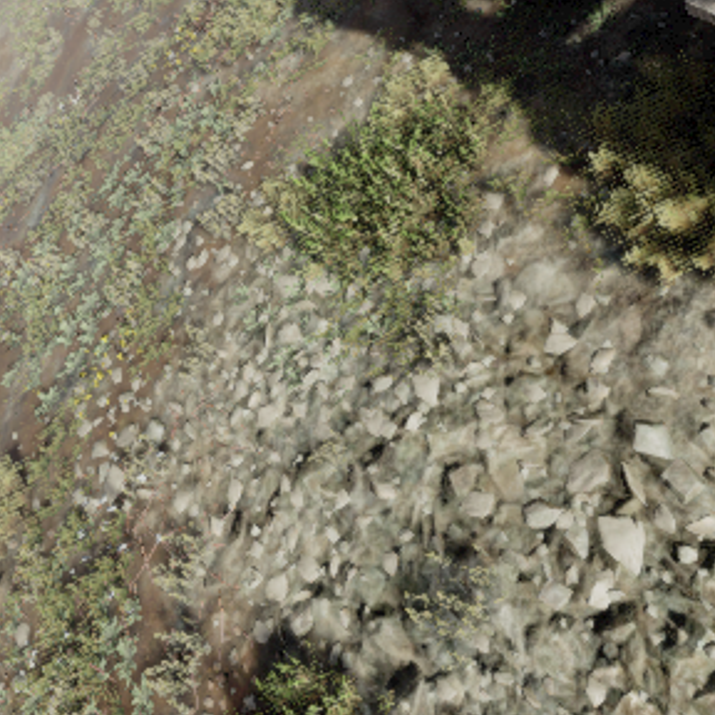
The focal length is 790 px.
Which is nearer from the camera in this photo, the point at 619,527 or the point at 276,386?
the point at 619,527

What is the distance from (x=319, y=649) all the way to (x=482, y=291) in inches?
87.8

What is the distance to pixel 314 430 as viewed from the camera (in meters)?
5.39

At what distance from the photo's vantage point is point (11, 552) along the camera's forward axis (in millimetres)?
6837

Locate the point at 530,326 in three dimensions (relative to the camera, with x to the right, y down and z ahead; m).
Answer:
(0.93, -0.21, 4.78)

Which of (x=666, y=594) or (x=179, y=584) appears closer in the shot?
(x=666, y=594)

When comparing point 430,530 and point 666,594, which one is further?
point 430,530

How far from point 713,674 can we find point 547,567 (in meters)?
0.74

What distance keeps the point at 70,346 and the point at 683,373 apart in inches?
214

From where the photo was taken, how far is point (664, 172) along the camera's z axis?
4538 millimetres

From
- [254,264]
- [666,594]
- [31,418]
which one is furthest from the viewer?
[31,418]

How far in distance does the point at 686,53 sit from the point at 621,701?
339 centimetres

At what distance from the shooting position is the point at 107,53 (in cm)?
1085

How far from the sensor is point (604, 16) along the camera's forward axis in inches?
206

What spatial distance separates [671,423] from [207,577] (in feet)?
9.79

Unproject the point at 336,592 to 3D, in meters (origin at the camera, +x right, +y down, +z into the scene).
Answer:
(-0.17, 1.28, 4.87)

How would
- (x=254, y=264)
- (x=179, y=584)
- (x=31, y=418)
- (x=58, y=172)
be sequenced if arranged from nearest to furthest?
(x=179, y=584), (x=254, y=264), (x=31, y=418), (x=58, y=172)

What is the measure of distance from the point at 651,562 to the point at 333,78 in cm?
443

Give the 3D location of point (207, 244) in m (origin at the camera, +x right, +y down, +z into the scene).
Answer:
(-1.33, -0.99, 6.85)

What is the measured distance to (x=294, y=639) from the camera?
4.94 metres

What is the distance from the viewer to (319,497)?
17.0ft

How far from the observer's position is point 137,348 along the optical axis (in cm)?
687

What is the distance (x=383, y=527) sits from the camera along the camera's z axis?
4.86 meters
